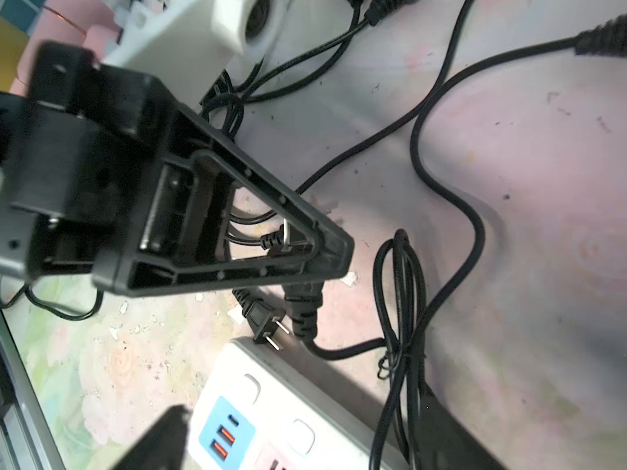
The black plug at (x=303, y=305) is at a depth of 14 cm.
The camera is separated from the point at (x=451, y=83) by 21 cm.
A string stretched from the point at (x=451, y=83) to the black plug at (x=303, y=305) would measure 18 cm.
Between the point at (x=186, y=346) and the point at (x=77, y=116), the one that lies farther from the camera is the point at (x=186, y=346).
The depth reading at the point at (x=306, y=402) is 17 cm.
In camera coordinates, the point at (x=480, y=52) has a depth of 21 cm.
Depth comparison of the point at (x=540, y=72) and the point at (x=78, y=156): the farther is the point at (x=540, y=72).
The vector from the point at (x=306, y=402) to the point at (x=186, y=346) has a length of 12 cm.
